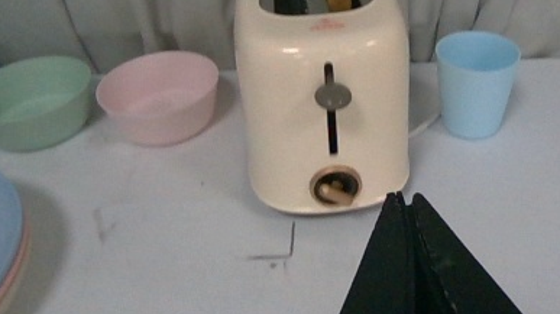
Which of the toaster seen at (323,75) and the green bowl seen at (39,93) is the camera farther from?
Answer: The green bowl
how far away is the pink bowl seen at (158,96) from the camera in this shot
(Unit: inches) Roughly is fine.
Answer: Approx. 24 inches
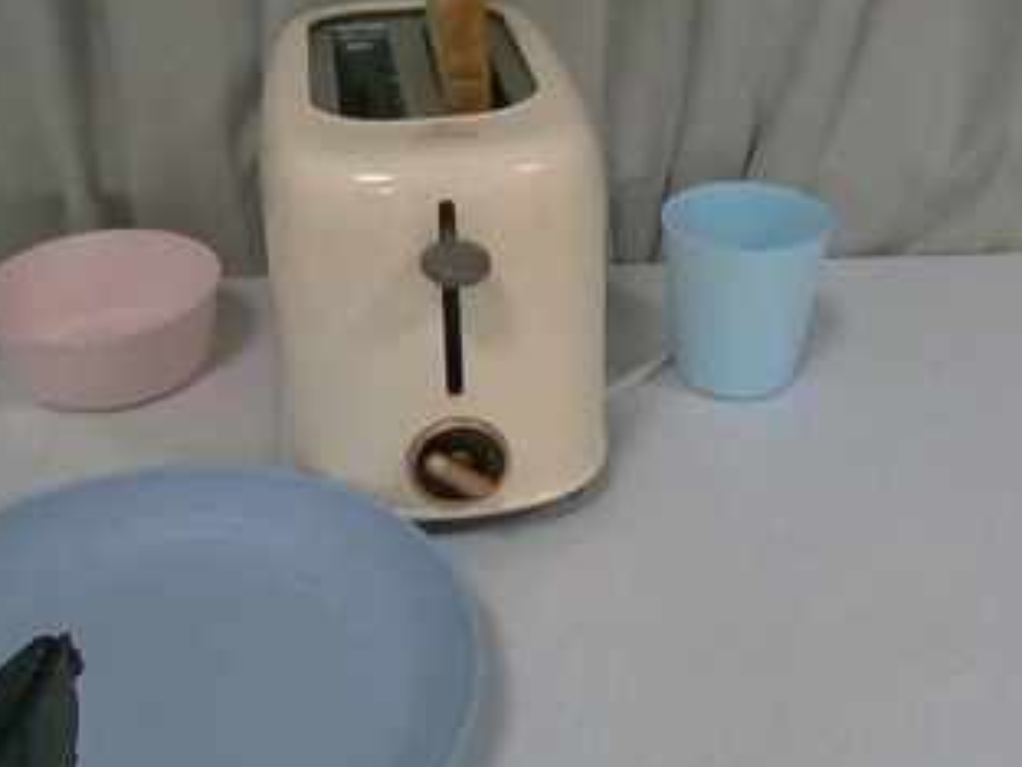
how far away is the blue plate seen at (273,630) from the camera in this shot
(Unit: inches) Roughly is fine.
Answer: Approx. 19 inches
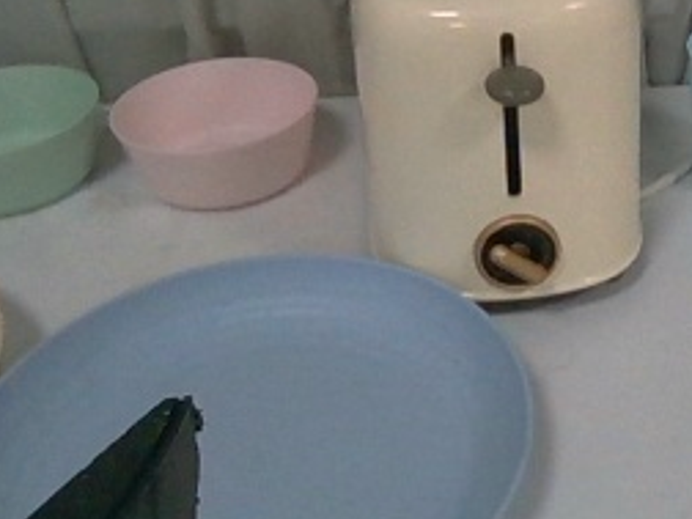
how far away is the green bowl seen at (31,157) from the camera in this shot
(Unit: inches) Roughly is fine.
Answer: Approx. 24 inches
